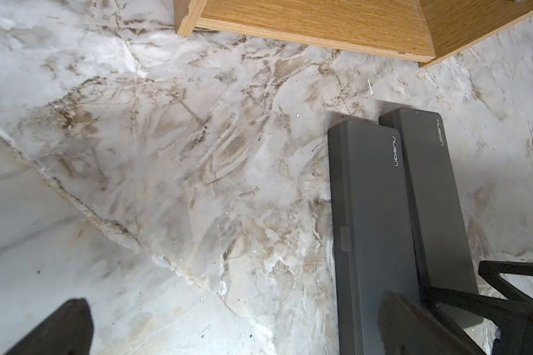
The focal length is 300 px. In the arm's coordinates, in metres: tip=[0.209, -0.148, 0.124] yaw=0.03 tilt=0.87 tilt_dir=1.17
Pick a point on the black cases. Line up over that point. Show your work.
Black cases: pixel (368, 243)
Spot straight below the gripper: (156, 275)
Offset right in the image ≈ 0.165 m
Offset up in the image ≈ 0.018 m
Image right, in the arm's axes = (cos(yaw), sin(yaw)) = (cos(0.03), sin(0.03)) = (1.000, 0.030)
Image up, in the arm's axes = (-sin(yaw), cos(yaw)) = (-0.030, 1.000)
Move = offset right * image right + offset up * image up = 0.165 * (1.000, 0.030) + 0.018 * (-0.030, 1.000) = (0.164, 0.023) m
Target = tip + move = (0.209, -0.148) + (0.164, 0.023) = (0.373, -0.125) m
Length of the move = sqrt(0.164^2 + 0.023^2) = 0.166 m
Lined up before the move (within 0.02 m)? 0.166 >= 0.02, so no
